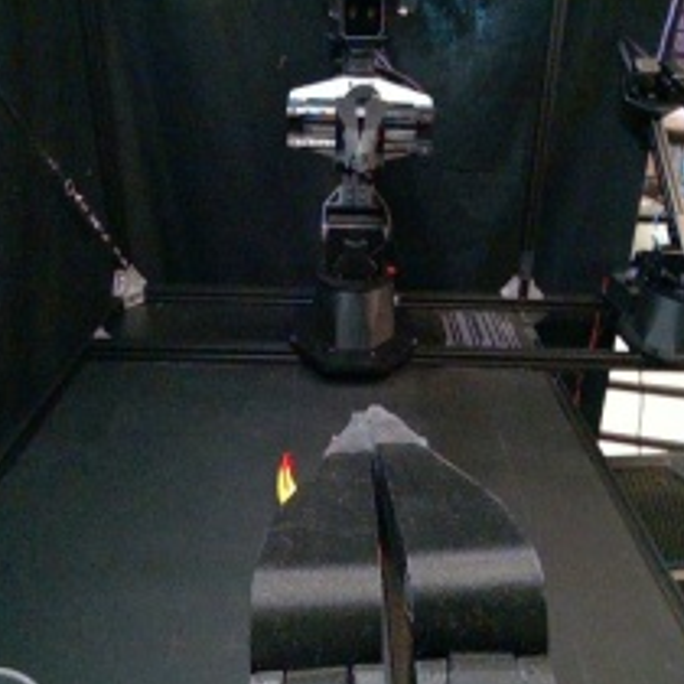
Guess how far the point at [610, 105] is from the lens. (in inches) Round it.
38 inches
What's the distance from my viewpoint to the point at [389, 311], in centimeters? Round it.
81 centimeters
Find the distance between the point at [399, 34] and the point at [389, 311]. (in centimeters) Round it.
41 centimeters
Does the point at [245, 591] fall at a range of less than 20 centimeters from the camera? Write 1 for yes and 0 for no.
0
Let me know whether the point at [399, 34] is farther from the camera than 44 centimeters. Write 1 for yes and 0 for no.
1
